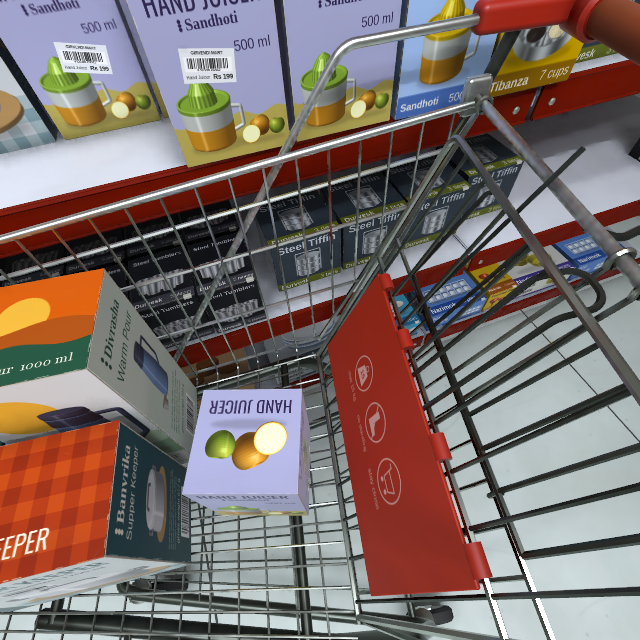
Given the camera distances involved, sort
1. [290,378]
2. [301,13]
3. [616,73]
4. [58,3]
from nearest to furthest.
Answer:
[301,13]
[58,3]
[616,73]
[290,378]

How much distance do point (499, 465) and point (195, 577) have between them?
839 millimetres

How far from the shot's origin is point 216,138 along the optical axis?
39.3 cm

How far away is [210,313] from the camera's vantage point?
621mm

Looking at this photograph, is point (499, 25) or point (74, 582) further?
point (74, 582)

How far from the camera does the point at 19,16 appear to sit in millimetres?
363

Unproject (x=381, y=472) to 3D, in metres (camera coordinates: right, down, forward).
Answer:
(0.065, 0.162, 0.381)

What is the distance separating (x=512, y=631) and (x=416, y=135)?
102.8 centimetres

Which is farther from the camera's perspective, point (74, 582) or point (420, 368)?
point (74, 582)

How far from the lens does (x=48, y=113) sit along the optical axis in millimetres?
430

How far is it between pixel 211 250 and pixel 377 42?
0.419 meters

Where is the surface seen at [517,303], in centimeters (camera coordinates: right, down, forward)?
(63.4, -5.3, 115.2)

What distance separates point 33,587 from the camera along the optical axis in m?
0.340

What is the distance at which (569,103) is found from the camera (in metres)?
0.538

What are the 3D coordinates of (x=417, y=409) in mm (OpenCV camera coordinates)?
(92, 84, 338)

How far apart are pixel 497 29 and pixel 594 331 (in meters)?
0.315

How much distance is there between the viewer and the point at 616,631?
783 millimetres

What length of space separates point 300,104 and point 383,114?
109 millimetres

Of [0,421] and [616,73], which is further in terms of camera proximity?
[616,73]

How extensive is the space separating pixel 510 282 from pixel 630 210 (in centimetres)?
32.2

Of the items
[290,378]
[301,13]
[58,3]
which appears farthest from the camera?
[290,378]

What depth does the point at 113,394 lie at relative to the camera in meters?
0.349

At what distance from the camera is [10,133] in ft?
1.422
